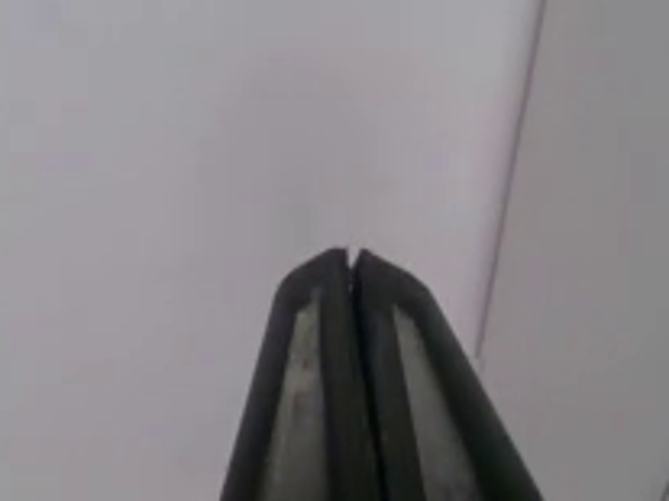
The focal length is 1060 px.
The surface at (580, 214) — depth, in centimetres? 50.5 centimetres
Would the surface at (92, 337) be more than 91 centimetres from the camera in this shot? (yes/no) No
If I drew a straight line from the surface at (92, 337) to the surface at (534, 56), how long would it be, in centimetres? 32.1 centimetres
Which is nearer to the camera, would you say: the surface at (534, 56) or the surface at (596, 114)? The surface at (596, 114)
